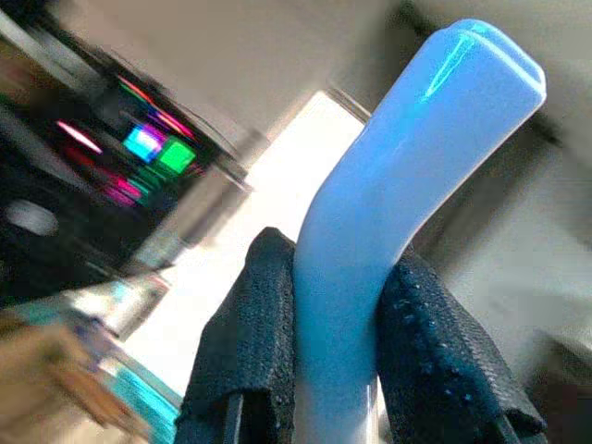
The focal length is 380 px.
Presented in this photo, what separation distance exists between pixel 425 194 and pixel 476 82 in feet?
0.07

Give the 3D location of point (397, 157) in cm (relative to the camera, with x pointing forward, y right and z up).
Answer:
(7.1, 1.9, 1.1)

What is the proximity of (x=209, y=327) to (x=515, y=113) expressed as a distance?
2.90 inches

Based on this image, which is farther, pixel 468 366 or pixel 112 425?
pixel 112 425

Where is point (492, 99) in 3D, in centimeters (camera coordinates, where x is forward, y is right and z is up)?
(7.0, 3.7, 2.2)

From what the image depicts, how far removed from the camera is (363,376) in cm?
8.2

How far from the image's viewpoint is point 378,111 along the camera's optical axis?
7.9 centimetres

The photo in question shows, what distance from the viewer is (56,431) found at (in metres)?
0.88

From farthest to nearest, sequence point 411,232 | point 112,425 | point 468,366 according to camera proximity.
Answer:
point 112,425
point 411,232
point 468,366

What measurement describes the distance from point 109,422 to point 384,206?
1.07 meters

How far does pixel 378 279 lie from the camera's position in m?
0.07

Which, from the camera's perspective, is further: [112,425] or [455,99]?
[112,425]

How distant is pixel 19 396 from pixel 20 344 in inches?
4.70

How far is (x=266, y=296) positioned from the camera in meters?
0.07

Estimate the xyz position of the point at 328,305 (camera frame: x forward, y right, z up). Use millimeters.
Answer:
(77, 7, -18)

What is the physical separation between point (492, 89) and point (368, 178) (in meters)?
0.03

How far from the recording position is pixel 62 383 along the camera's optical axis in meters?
0.89

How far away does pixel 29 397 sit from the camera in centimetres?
85.9

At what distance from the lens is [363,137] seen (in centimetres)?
7.7

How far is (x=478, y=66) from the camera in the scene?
67 millimetres

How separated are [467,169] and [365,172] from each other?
2.5 cm

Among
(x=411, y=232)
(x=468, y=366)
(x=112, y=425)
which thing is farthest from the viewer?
(x=112, y=425)
